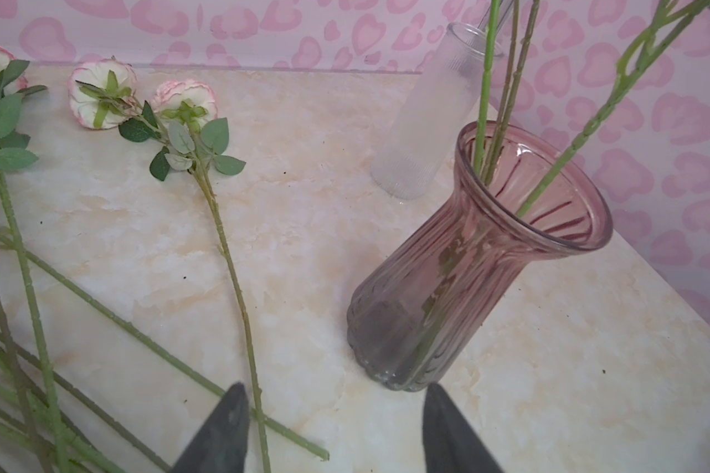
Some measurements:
left/right shift for the vase at pixel (422, 304)	6.8 cm to the right.
the pale pink flower at pixel (182, 101) distance (gripper tips)	41.3 cm.
L/R of the stem at pixel (200, 170) w.r.t. gripper	Left.
